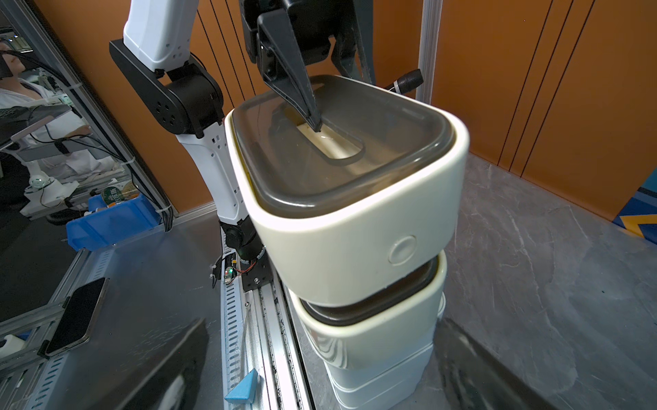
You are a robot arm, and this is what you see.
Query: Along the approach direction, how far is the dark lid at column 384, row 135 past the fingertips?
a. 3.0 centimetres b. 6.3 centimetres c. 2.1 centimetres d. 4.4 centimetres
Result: b.
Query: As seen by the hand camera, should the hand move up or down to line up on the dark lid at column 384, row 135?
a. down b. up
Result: b.
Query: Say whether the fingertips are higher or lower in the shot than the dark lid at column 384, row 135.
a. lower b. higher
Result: a.
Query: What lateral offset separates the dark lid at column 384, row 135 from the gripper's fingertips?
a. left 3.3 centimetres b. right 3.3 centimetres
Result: b.
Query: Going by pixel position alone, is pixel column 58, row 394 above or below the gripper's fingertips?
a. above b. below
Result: b.
